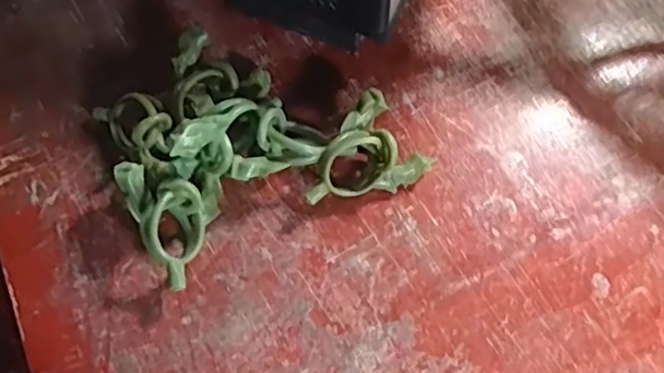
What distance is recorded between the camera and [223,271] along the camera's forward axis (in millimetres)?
224

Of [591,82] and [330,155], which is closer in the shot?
[330,155]

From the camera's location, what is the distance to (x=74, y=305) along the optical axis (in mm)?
219

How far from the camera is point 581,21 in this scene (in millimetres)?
266

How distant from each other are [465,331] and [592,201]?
0.071m

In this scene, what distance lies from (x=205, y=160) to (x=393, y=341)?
9.2cm

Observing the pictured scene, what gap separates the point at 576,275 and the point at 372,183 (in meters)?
0.080

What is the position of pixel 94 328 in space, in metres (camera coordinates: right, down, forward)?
(-0.081, 0.049, 0.215)

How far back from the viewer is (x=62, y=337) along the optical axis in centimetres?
21.4

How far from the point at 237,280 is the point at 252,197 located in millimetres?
32

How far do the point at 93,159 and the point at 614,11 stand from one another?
22.4 centimetres

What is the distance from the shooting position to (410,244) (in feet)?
0.749

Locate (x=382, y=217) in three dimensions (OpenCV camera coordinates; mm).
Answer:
(19, 11, 232)

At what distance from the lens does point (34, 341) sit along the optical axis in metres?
0.214

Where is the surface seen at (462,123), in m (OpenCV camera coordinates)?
(0.051, -0.025, 0.247)

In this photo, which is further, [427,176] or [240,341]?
[427,176]

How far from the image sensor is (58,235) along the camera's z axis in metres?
0.229

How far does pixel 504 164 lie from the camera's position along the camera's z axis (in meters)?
0.241

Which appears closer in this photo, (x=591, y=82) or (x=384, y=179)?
(x=384, y=179)

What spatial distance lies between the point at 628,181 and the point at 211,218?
0.518ft

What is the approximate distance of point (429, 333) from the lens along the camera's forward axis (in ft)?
0.710
